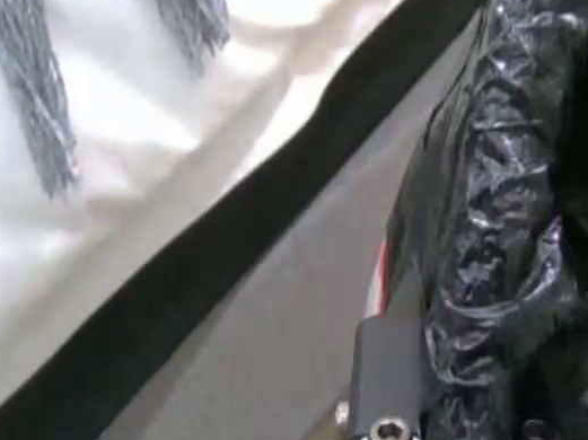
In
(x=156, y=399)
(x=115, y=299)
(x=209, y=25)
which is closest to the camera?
(x=209, y=25)

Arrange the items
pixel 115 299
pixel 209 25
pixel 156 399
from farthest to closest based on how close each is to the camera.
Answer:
pixel 156 399 → pixel 115 299 → pixel 209 25

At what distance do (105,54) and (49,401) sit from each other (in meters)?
0.158

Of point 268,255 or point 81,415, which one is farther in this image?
point 268,255

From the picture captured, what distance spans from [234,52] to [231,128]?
0.039 meters

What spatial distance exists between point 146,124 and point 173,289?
122mm

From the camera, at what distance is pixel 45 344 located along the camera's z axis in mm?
288

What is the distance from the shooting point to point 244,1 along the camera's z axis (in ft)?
0.910

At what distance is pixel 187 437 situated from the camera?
437mm

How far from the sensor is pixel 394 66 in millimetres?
487

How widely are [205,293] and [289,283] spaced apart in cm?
8.6

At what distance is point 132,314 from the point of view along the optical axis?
0.345 metres

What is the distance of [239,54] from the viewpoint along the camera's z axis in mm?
285

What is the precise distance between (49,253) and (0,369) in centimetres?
5.6

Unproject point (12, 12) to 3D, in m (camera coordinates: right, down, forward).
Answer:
(-0.096, -0.053, 0.214)

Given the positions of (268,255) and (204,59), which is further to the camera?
(268,255)

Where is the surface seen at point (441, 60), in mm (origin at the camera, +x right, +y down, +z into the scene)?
(147, -119, 545)

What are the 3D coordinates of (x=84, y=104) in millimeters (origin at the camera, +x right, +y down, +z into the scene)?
(-80, -33, 235)

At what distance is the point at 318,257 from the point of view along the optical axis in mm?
469

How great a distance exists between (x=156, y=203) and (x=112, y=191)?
0.040 meters

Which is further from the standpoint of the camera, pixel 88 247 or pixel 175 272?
pixel 175 272

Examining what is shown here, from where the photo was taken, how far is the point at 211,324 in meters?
0.417

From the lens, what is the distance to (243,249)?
406 mm
